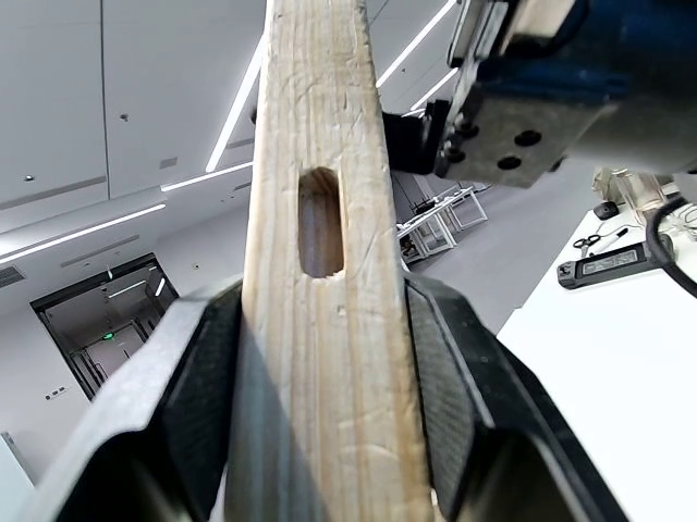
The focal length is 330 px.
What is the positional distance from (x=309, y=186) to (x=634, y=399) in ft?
1.88

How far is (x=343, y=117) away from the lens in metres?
0.10

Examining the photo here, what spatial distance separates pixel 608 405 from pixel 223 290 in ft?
1.93

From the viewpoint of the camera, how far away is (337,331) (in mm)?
77

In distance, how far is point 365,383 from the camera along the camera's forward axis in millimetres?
73

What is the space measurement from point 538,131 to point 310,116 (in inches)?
2.63

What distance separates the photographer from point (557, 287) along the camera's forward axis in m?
0.92

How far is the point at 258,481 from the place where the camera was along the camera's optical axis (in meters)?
0.07

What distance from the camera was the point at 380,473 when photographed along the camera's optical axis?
0.217 feet

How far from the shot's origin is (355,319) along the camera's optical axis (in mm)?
78

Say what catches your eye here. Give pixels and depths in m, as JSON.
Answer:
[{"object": "loose wooden leg", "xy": [317, 163], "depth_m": 0.097}]

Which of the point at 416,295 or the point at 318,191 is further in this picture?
the point at 318,191

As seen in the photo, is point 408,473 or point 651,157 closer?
point 408,473

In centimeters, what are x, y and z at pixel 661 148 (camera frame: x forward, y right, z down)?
(10.8, 10.6, -4.1)

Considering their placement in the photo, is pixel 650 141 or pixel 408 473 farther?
pixel 650 141

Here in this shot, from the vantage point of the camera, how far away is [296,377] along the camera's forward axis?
7.3 centimetres

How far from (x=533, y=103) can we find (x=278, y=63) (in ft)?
0.27

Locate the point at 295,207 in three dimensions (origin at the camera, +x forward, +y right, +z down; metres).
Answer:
(0.091, -0.013, -0.018)
